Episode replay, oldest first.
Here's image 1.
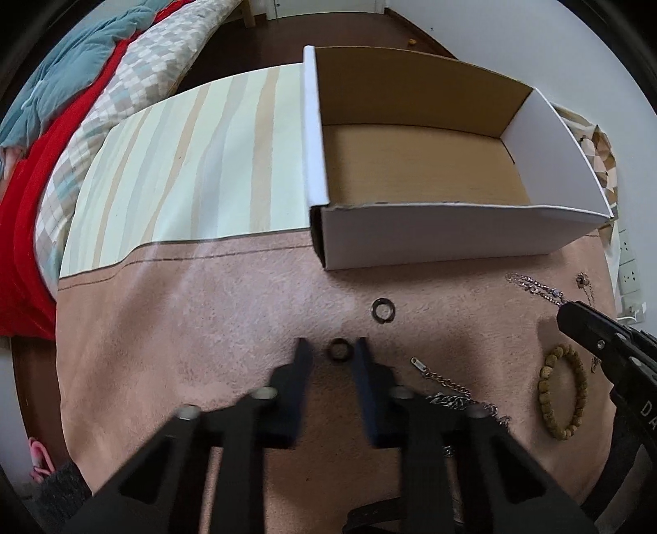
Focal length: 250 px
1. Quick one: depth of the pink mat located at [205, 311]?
around 0.135 meters
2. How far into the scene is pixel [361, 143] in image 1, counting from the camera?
around 0.163 meters
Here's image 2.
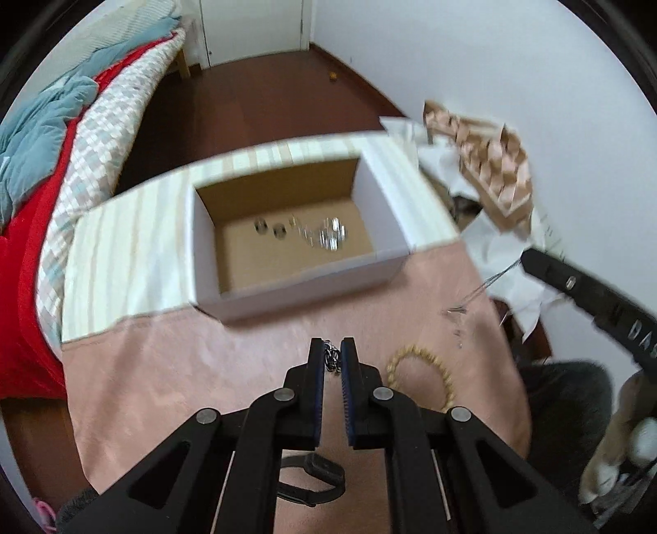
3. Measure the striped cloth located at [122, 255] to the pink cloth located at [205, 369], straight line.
around 0.193 meters
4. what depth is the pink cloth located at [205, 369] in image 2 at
around 0.212 meters
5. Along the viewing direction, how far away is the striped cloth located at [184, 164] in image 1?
around 0.163 meters
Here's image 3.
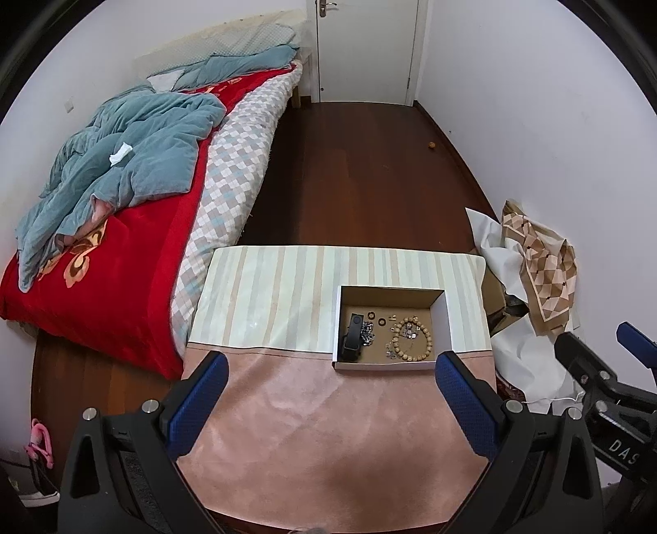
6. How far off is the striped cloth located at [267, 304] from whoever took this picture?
around 0.455 meters
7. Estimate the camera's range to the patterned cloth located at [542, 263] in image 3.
around 0.663 meters
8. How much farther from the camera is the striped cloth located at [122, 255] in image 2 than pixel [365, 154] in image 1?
0.084 meters
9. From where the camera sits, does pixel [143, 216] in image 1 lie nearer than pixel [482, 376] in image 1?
no
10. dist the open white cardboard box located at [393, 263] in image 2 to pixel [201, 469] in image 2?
around 0.200 meters
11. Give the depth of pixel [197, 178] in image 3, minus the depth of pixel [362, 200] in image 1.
0.423 meters
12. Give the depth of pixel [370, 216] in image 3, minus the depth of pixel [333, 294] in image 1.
1.034 meters
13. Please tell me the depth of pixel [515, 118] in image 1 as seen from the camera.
around 0.139 meters
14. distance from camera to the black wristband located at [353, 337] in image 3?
around 0.373 meters
